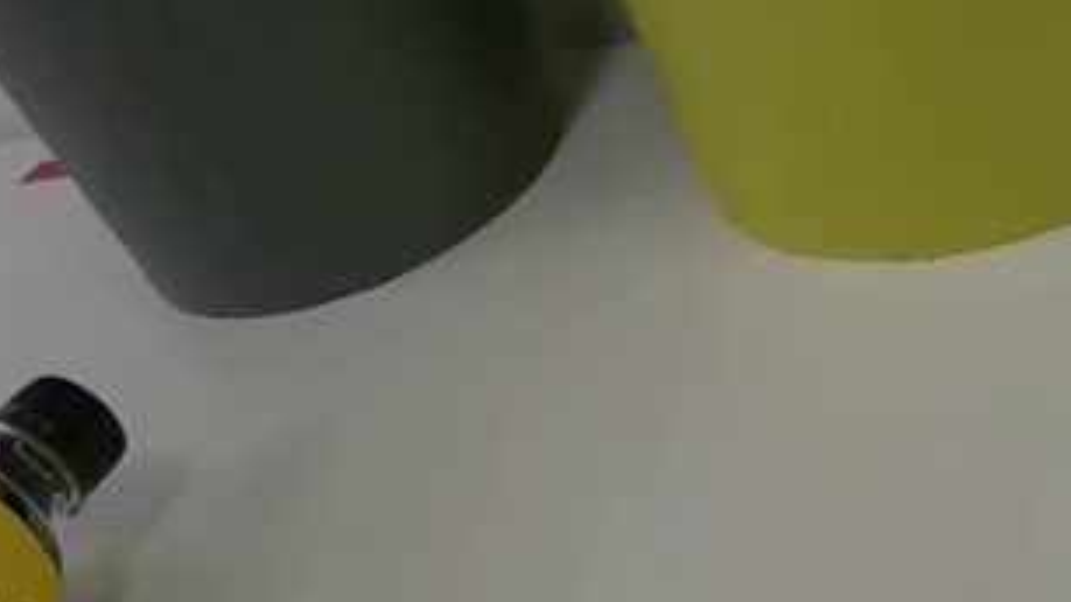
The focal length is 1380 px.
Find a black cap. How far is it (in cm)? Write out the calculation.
Location: (71, 421)
Endpoints: (21, 389), (111, 467)
Size in the image = √((111 − 21)² + (467 − 389)²) = 119 px
Physical size ≈ 2.9 cm
Depth = focal length × physical size / size in the image = 1380 × 2.9 / 119 = 33.6 cm
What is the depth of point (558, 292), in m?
0.413
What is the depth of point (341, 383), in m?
0.406
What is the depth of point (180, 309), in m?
0.476
